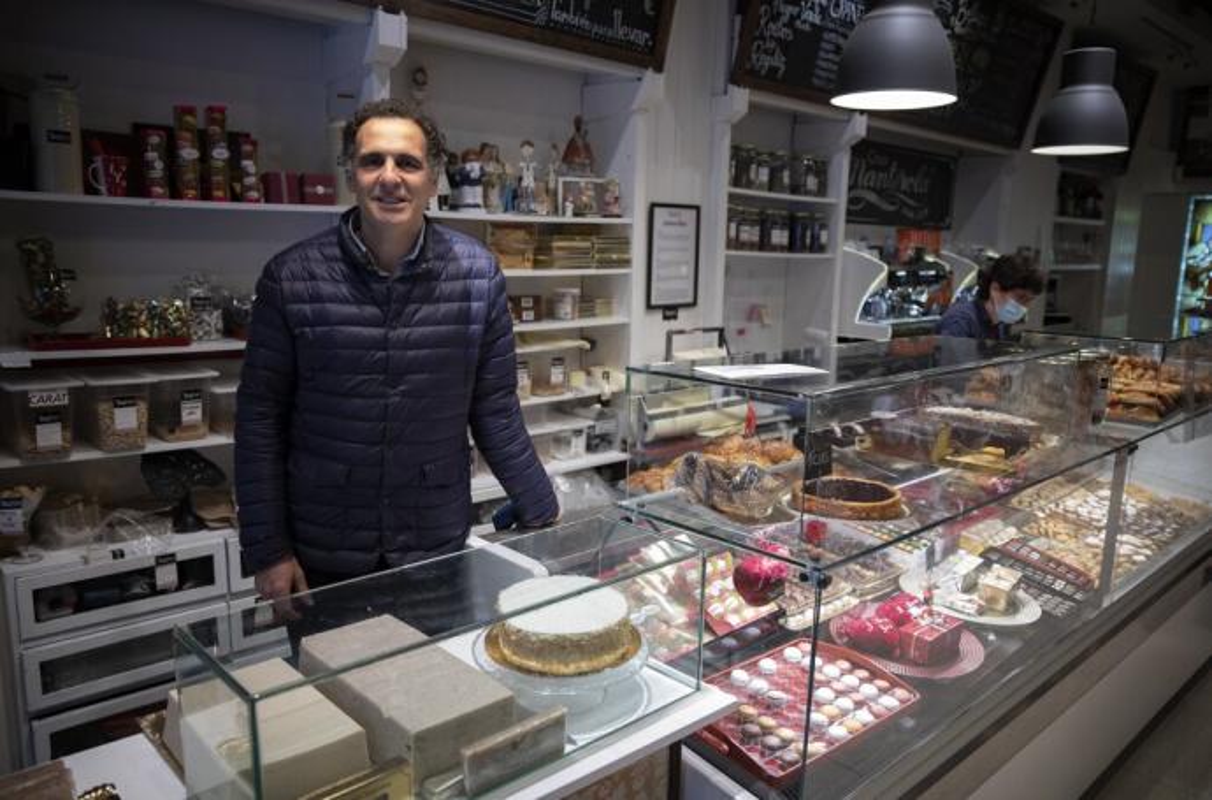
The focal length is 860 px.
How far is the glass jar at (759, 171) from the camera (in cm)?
485.9
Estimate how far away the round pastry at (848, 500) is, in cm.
183.1
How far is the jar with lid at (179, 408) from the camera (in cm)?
286.5
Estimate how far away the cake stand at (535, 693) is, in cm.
122.0
